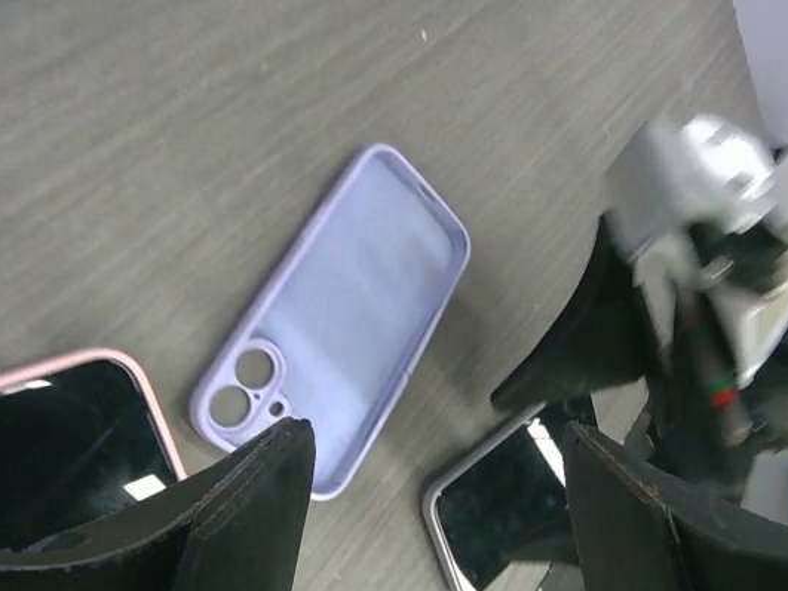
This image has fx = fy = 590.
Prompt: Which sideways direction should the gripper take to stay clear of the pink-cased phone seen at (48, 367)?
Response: Right.

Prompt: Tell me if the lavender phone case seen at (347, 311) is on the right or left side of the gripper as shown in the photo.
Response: Left.

